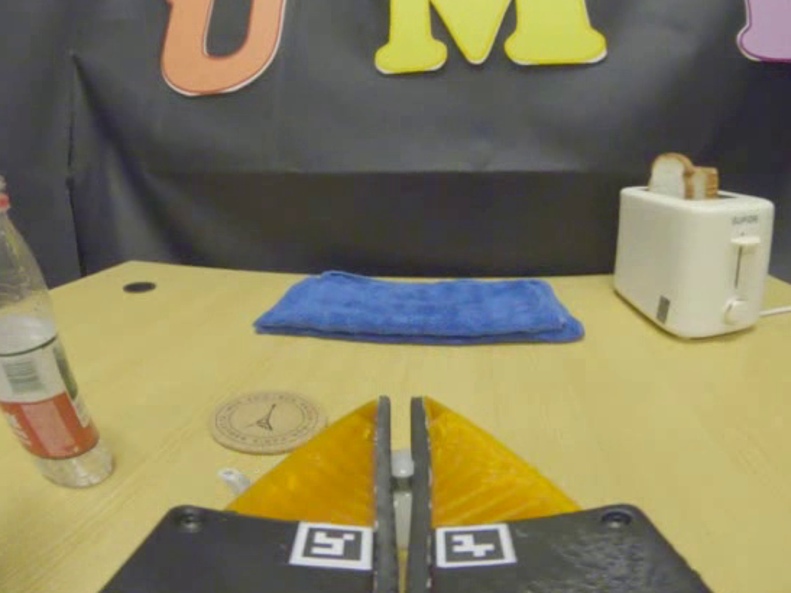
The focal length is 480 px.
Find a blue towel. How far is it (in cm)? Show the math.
Position in the image: (346, 305)
Edge pixels: (276, 304), (569, 315)
Span in pixels = √((569 − 276)² + (315 − 304)²) = 293 px
True span ≈ 33.5 cm
Distance = focal length × true span / span in pixels = 480 × 33.5 / 293 = 54.9 cm
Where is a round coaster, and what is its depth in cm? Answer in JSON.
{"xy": [268, 421], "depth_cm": 32.2}
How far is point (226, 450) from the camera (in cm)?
28.3
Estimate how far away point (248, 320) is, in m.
0.553
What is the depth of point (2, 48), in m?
0.721
